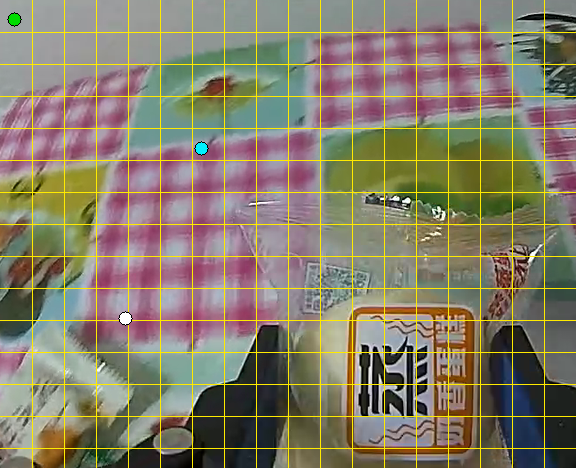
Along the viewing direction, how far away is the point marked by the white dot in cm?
Estimated at 25.9 cm.

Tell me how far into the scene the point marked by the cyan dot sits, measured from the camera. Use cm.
I'd say 31.5 cm.

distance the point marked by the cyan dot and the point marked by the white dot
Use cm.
I'd say 11.1 cm.

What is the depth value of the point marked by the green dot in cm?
I'd estimate 36.1 cm.

